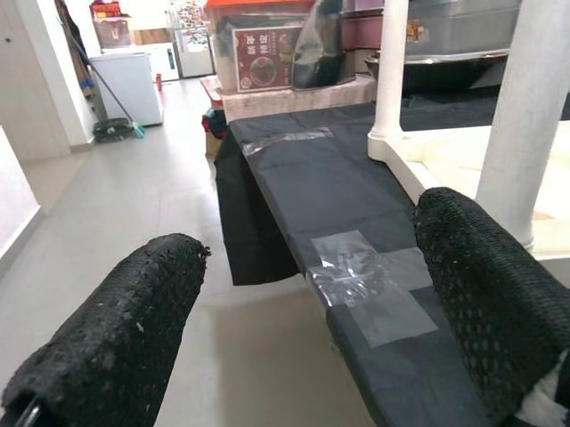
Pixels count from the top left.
From the lens, point (495, 328) is about 0.067 meters away.
From the lens, point (406, 319) is about 0.305 meters away.
From the lens, point (344, 324) is about 0.308 meters away.
From the lens, point (381, 223) is about 0.442 meters away.
From the lens, point (171, 237) is about 0.091 meters away.
